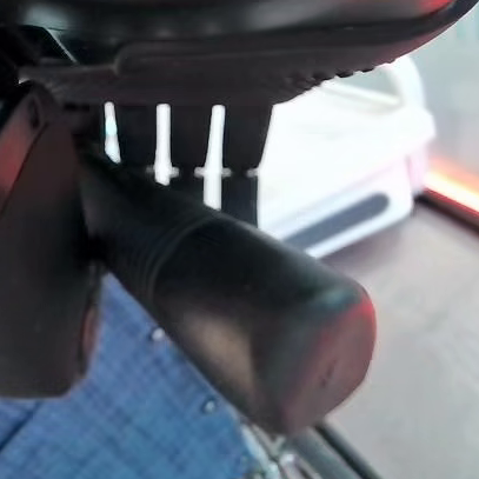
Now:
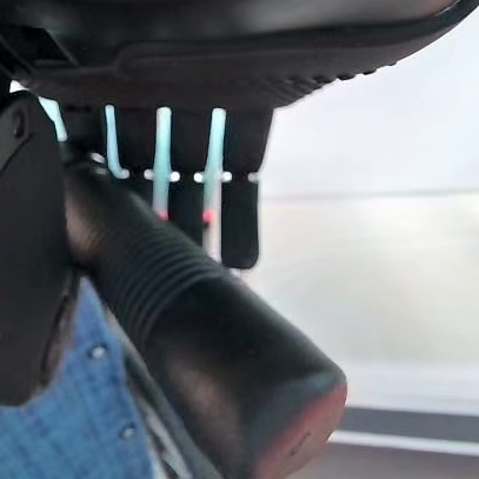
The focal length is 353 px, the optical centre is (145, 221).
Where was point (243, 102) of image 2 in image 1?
on the gripper
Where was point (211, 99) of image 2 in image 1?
on the gripper
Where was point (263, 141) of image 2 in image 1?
on the gripper
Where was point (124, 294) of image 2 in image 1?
on the gripper
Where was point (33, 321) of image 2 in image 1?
on the gripper
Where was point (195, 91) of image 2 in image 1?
on the gripper
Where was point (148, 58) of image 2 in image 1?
on the gripper
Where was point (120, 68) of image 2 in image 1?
on the gripper
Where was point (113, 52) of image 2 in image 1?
on the gripper
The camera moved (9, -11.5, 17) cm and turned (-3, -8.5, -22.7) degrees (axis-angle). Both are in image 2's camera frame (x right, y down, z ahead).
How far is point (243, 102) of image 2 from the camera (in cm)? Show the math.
Same point in image 1: it moves with the camera, so can't triangulate
Estimated depth: about 8.8 cm
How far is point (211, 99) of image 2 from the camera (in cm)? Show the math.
Same point in image 1: it moves with the camera, so can't triangulate
Estimated depth: about 8.5 cm
